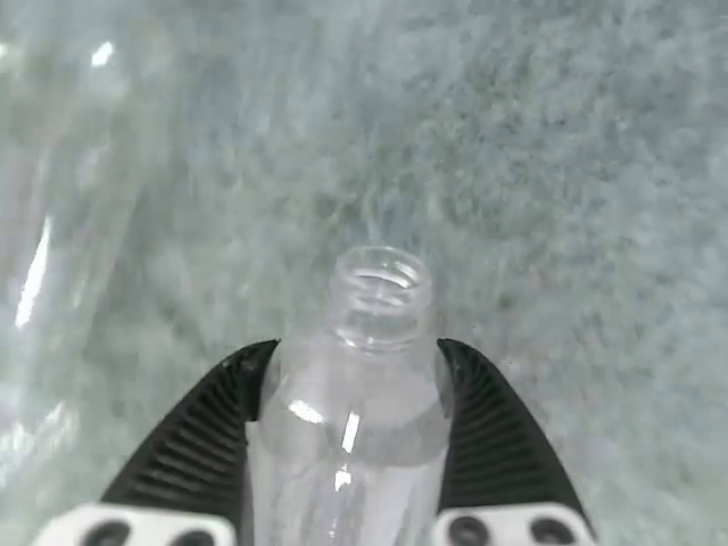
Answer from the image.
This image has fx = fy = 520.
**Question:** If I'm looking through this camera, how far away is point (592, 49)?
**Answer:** Roughly 0.128 m

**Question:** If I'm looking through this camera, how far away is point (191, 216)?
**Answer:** Roughly 0.139 m

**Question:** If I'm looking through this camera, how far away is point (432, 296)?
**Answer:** Roughly 0.144 m

